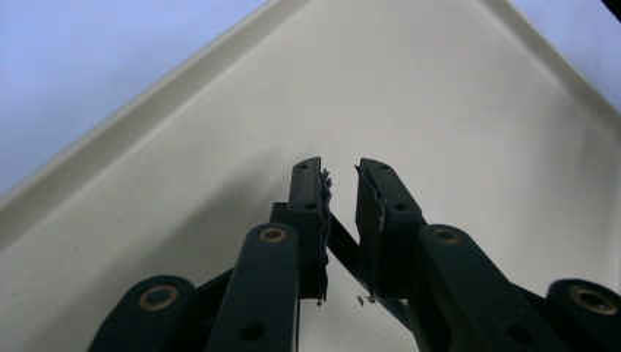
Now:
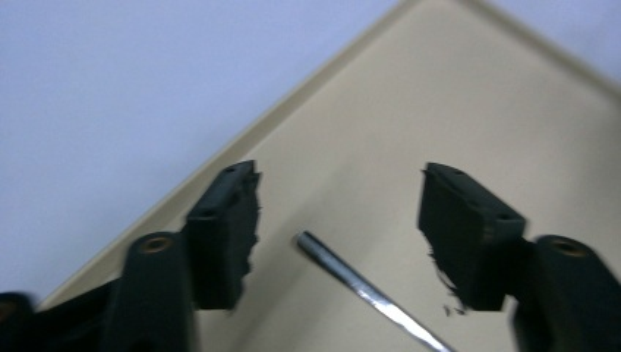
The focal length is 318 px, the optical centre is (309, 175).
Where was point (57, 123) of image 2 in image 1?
out of view
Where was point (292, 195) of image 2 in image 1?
[239, 180]
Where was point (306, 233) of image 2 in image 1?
hidden
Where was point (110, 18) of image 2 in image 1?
out of view
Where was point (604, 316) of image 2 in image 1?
on the gripper
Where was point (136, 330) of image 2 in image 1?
on the gripper
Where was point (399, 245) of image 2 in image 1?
hidden
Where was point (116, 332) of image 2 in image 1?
on the gripper
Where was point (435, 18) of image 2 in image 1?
out of view
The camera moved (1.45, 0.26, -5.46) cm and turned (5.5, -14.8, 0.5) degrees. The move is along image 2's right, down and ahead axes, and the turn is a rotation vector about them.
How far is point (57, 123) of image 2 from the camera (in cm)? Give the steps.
In image 1: out of view, so can't triangulate
Estimated depth ≈ 17.6 cm
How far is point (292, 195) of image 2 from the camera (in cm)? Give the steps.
In image 1: (239, 180)
Lens distortion: small
With the camera's turn undone = (239, 180) rotated by (-5.5, 14.8, -0.5) degrees = (322, 211)
Disparity in x = 322 − 292 = 30 px
Pixels from centre = 322 − 309 = 13 px
Depth = (focal length × move right − pixels from centre × move ahead) / disparity = (318 × 1.45 − 13 × (-5.46)) / 30 = (461.1 − (-70.98)) / 30 = 532.08 / 30 = 17.7 cm
